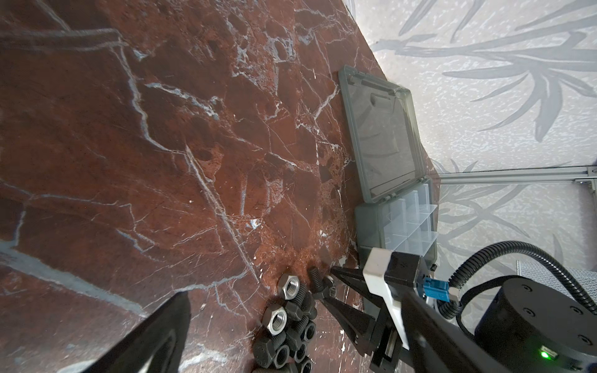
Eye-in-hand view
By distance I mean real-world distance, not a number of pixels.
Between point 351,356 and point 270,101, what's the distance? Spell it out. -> Thirty-eight centimetres
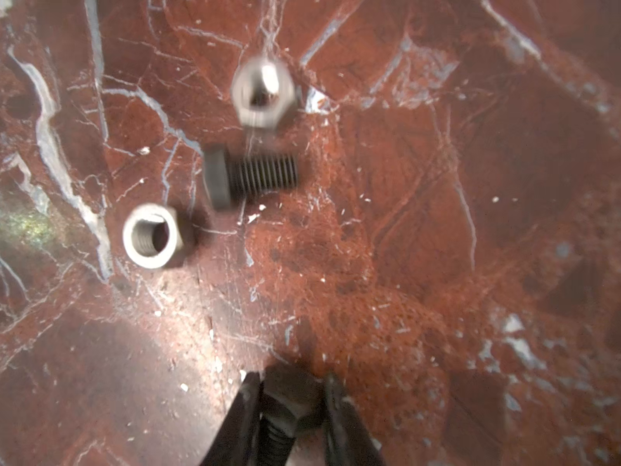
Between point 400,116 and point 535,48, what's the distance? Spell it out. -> Five centimetres
